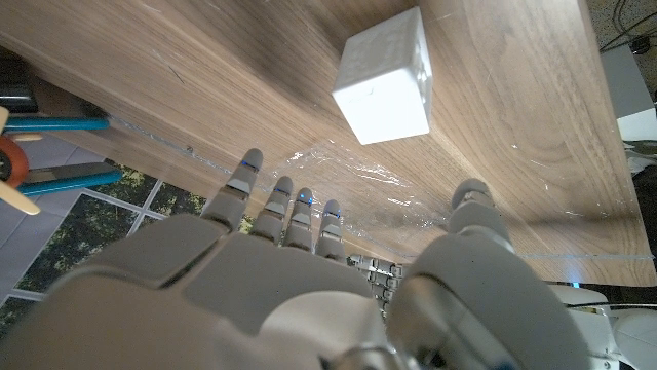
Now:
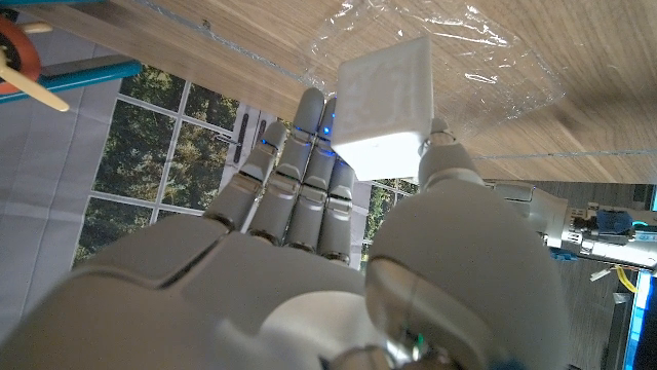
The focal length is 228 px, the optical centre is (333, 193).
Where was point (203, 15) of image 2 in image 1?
[189, 144]
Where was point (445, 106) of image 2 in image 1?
[381, 216]
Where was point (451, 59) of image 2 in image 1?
[375, 188]
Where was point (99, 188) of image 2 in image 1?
[24, 286]
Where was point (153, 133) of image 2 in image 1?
[110, 226]
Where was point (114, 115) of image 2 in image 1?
[73, 208]
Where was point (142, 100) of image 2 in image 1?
[108, 195]
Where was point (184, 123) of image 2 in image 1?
[146, 218]
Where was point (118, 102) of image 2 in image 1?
[82, 196]
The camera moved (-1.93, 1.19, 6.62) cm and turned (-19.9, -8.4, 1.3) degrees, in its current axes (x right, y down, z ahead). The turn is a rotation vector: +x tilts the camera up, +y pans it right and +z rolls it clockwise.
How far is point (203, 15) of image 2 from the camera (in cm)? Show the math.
Same point in image 1: (189, 144)
Lens distortion: small, but non-square pixels can throw off triangulation
Estimated depth: about 29.7 cm
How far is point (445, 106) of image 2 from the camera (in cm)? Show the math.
Same point in image 1: (381, 216)
Lens distortion: small, but non-square pixels can throw off triangulation
Estimated depth: about 37.2 cm
